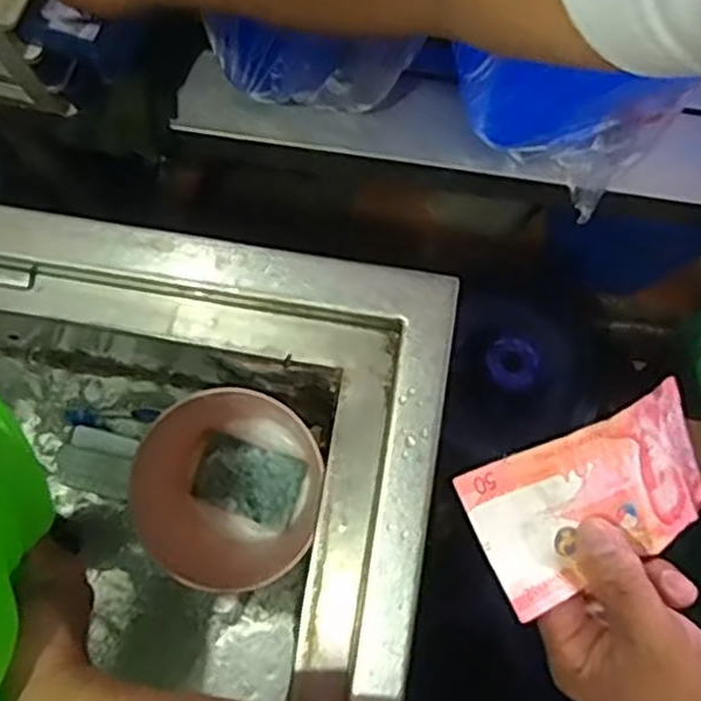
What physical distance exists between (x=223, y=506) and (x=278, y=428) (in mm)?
86

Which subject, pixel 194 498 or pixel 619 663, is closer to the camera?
pixel 619 663

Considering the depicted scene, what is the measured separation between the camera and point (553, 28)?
0.226 meters

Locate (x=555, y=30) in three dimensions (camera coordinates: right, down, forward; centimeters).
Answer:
(6.1, -9.5, 22.6)

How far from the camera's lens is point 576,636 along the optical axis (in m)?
0.364

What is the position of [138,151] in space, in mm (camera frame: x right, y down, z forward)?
(-178, -168, 631)

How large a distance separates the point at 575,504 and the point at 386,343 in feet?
0.387

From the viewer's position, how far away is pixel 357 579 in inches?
15.13

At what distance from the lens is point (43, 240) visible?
1.241 ft

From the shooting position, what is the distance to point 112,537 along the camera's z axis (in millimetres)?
753

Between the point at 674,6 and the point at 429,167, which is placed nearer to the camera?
the point at 674,6

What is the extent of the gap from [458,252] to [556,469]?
89.2 cm

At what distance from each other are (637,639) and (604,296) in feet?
3.140

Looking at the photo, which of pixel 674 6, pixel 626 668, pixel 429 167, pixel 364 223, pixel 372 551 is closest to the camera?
pixel 674 6

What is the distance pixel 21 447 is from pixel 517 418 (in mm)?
607

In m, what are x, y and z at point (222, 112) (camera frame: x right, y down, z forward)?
(-0.109, -0.202, 0.637)

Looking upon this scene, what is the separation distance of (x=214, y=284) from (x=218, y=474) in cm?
35.4

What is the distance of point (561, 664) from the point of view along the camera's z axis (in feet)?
1.211

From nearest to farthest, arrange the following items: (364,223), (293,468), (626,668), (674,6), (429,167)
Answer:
1. (674,6)
2. (626,668)
3. (429,167)
4. (293,468)
5. (364,223)

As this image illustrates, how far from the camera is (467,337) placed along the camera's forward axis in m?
0.867

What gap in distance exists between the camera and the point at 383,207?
3.927 feet

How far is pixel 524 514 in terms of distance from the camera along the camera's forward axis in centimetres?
36.3
